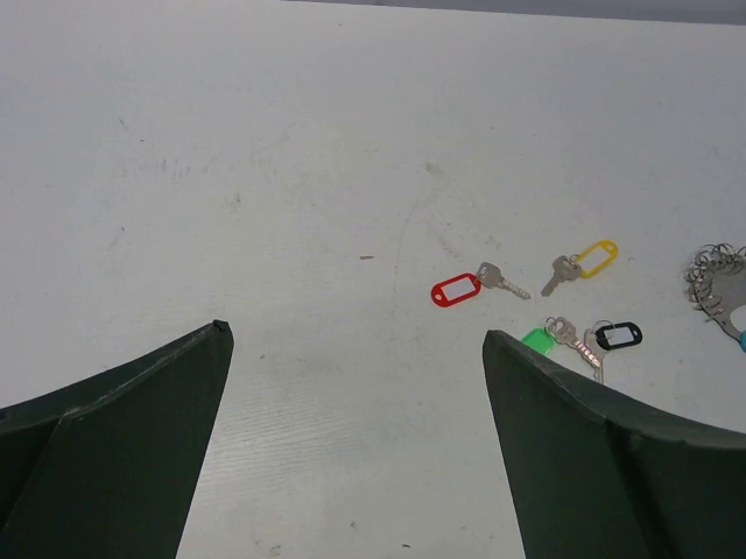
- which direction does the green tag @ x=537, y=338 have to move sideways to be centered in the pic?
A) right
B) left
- B
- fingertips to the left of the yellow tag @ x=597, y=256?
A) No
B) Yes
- B
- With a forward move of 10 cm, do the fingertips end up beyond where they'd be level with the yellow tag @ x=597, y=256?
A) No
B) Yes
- A
